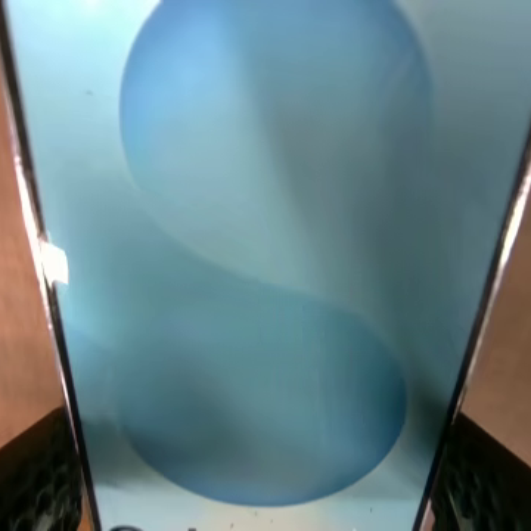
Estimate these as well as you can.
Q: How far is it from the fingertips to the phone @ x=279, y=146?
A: About 61 millimetres from the phone @ x=279, y=146.
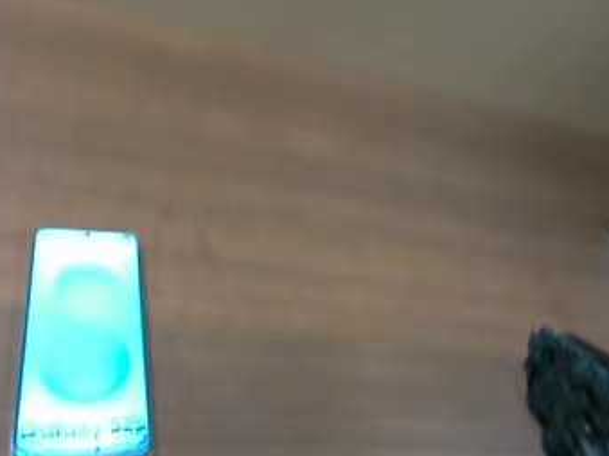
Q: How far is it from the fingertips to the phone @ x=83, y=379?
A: About 264 millimetres from the phone @ x=83, y=379.
